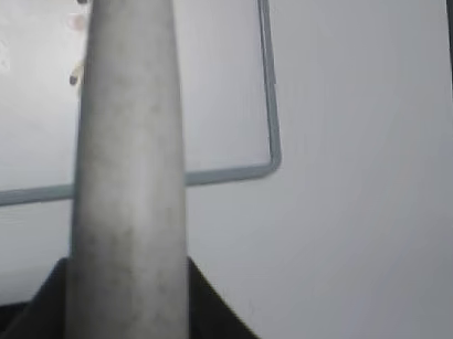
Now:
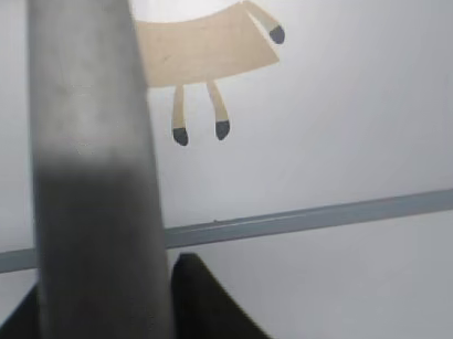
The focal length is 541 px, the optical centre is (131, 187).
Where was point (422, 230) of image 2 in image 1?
[237, 189]
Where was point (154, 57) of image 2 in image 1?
hidden
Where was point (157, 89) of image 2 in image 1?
hidden
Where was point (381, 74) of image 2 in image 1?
[219, 103]
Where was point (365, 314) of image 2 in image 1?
[207, 235]
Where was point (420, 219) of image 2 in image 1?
[236, 183]
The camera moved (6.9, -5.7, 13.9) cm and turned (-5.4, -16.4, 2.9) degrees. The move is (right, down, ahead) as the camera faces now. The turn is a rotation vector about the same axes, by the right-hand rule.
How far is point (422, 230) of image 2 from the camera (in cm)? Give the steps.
In image 1: (237, 189)
Lens distortion: small
Without the rotation = (237, 189) rotated by (5.4, 16.4, -2.9) degrees = (412, 125)
Shift in y = 125 - 230 = -105 px
Pixels from centre = 125 - 187 = -62 px
Depth = (focal length * move down - pixels from centre * move ahead) / shift = (541 * (-5.7) - (-62) * 13.9) / (-105) = (-3083.7 - (-861.8)) / (-105) = -2221.9 / (-105) = 21.2 cm
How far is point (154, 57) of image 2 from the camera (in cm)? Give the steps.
In image 1: hidden, so can't triangulate
Depth by eye ≈ 20.4 cm
